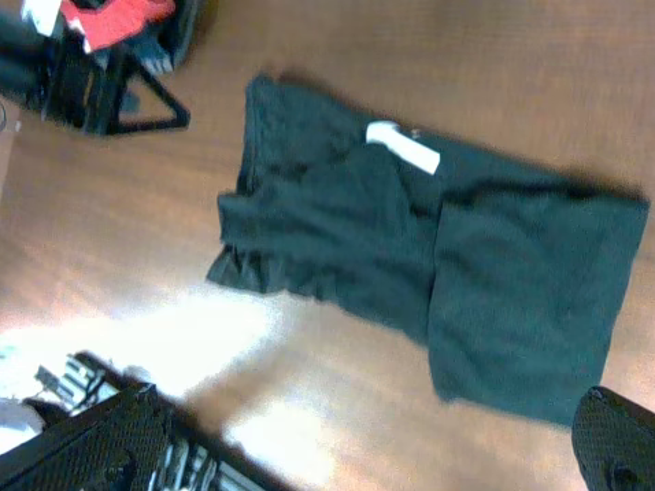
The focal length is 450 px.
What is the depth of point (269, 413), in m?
0.498
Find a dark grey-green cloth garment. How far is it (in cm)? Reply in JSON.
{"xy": [474, 254], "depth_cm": 37.1}
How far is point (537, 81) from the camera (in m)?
0.386
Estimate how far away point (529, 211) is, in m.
0.352
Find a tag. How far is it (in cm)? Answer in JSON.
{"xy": [382, 130], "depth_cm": 43.5}
